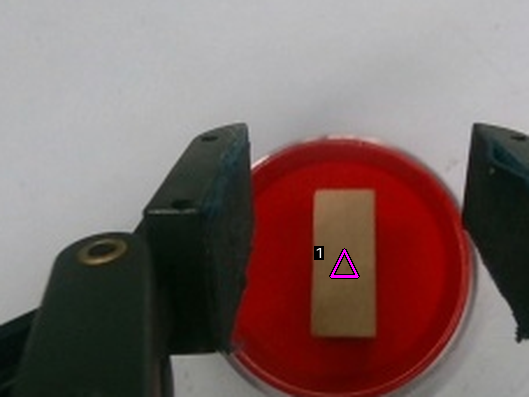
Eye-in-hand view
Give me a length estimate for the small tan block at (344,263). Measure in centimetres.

3.6 centimeters or so.

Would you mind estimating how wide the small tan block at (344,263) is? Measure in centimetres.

Roughly 1.4 centimeters.

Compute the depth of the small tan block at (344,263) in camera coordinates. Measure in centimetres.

Its depth is about 12.1 centimeters.

